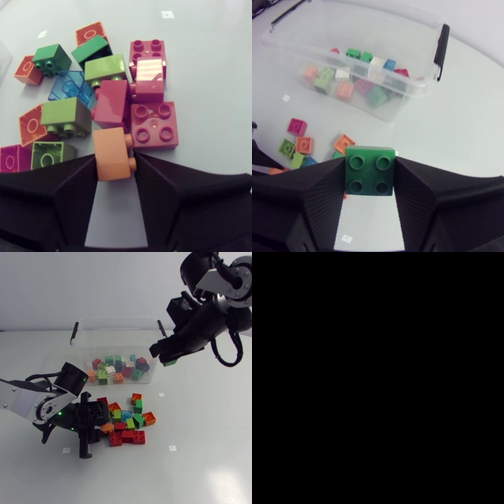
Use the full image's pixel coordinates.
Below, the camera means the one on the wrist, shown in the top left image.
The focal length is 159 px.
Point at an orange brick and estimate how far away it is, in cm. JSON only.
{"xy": [112, 155], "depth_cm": 9.1}
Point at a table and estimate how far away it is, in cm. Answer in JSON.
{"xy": [235, 105], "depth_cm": 11.2}
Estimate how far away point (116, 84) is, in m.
0.110
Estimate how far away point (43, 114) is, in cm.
11.6
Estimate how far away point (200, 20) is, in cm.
15.5
